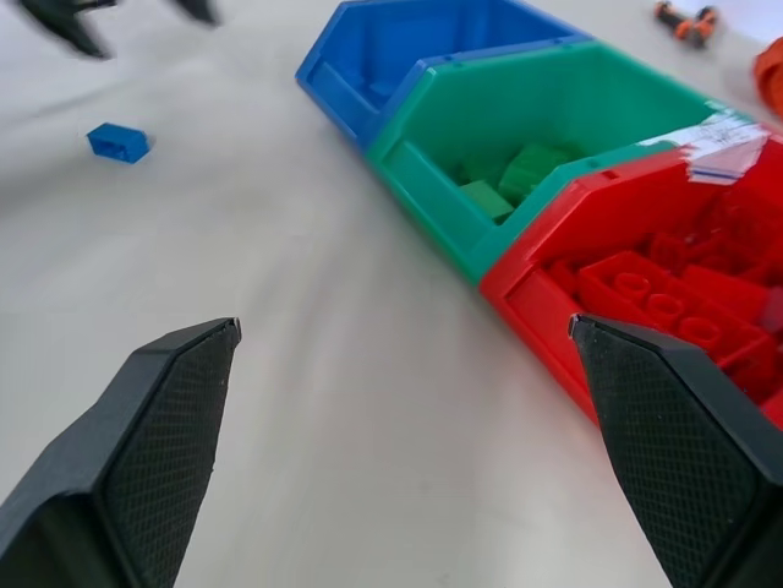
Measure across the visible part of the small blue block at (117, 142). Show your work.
Actual size: about 2.1 cm
Opposite edges: (114, 158), (121, 127)
Size in the image = sqrt((121 - 114)^2 + (158 - 127)^2) = 32 px
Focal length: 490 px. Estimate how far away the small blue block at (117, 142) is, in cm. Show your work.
Distance from the camera = focal length * actual size / size in the image = 490 * 2.1 / 32 = 32.2 cm
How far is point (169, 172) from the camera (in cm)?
31.4
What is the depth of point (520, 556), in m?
0.176
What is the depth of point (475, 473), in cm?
19.6
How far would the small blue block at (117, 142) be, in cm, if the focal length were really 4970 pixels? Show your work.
Distance from the camera = focal length * actual size / size in the image = 4970 * 2.1 / 32 = 326.2 cm
